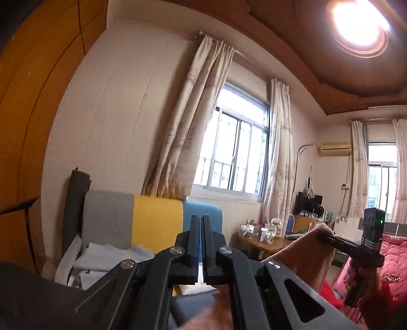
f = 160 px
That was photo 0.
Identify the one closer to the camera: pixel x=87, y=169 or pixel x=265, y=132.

pixel x=87, y=169

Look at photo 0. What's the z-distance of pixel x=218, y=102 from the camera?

roughly 169.3 centimeters

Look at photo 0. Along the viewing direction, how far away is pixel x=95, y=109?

roughly 106.0 centimeters

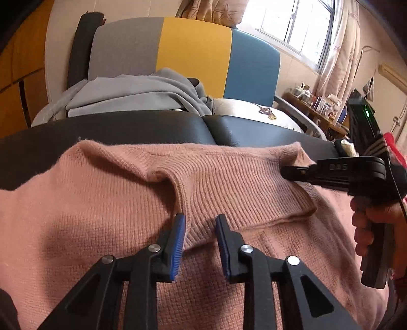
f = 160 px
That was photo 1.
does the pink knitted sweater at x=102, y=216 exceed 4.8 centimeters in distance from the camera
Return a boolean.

true

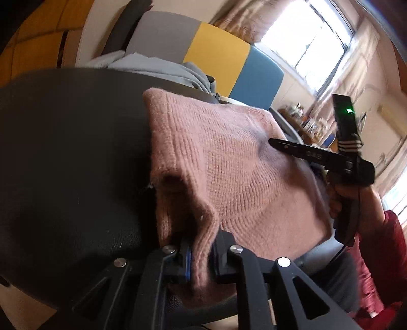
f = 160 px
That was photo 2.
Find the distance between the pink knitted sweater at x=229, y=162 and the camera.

roughly 14.9 centimeters

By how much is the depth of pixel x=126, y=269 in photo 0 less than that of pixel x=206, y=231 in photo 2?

2.1 centimeters

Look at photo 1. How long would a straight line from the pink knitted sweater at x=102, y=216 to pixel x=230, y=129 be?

roughly 27.3 centimeters

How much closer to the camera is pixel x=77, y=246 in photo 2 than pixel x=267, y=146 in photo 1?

19.6 centimeters

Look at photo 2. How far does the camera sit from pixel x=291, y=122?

roughly 133.2 centimeters

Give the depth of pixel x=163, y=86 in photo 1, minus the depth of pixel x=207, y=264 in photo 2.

44.9 centimeters

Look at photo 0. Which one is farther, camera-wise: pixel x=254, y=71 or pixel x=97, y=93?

pixel x=254, y=71

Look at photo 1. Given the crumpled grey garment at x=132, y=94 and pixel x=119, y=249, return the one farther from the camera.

the crumpled grey garment at x=132, y=94

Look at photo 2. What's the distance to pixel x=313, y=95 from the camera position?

roughly 132.8 centimeters

